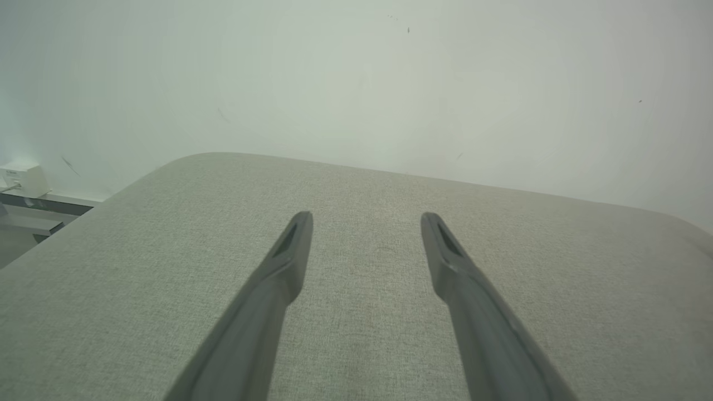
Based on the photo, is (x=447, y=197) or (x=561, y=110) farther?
(x=561, y=110)

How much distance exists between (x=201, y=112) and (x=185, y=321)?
575 millimetres

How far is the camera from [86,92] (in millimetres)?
603

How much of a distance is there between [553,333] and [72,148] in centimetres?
105.8

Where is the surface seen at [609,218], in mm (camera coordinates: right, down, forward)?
(413, 11, 428)

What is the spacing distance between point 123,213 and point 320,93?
0.440 metres

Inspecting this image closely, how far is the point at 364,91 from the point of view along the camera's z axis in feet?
1.967

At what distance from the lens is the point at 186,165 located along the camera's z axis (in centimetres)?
43.8

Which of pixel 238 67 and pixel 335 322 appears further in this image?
pixel 238 67

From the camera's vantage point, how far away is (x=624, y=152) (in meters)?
0.655

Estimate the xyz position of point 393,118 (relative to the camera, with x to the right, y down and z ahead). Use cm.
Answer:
(8.4, -21.5, 62.8)

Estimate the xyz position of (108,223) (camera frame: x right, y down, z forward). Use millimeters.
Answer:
(-278, 13, 291)

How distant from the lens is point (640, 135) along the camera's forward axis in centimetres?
63.2

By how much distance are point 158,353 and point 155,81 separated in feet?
2.129

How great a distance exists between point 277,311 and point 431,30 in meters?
0.635

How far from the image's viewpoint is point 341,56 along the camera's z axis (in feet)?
1.858

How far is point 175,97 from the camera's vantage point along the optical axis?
0.609 m

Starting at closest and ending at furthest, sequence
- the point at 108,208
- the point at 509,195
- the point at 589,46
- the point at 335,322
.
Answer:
the point at 335,322 < the point at 108,208 < the point at 509,195 < the point at 589,46

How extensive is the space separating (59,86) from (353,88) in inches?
27.53

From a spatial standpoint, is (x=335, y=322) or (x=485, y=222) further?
(x=485, y=222)

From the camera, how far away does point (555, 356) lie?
211mm

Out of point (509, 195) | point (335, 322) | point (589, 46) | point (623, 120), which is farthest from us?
point (623, 120)

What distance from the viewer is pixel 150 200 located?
334 mm
